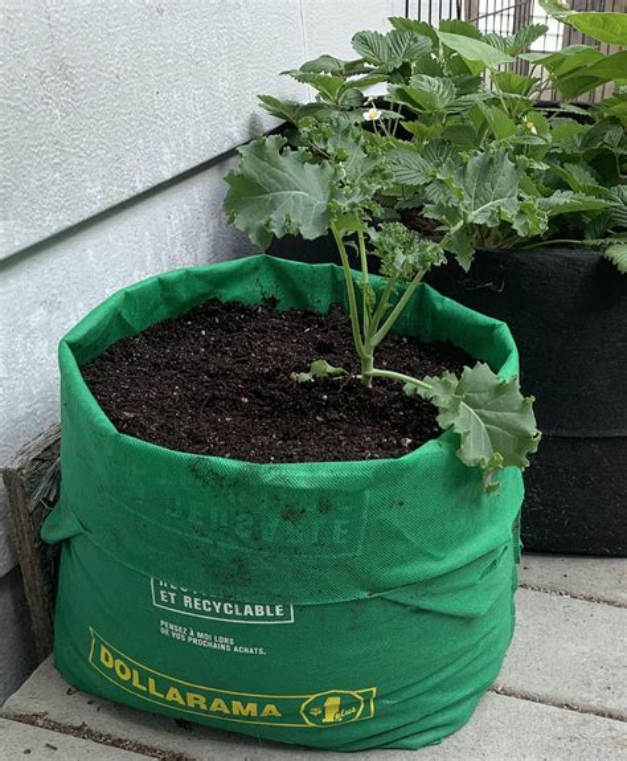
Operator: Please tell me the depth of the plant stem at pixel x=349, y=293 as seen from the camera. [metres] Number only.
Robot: 1.253
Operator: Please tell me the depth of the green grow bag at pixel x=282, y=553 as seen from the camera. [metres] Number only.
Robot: 1.112
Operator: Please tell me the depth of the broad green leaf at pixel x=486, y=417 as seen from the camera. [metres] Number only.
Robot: 1.148
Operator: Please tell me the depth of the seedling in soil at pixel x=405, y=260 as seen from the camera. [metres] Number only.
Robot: 1.201
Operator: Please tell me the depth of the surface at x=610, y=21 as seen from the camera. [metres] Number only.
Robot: 1.454
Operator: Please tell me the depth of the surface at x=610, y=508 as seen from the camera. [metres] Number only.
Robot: 1.444
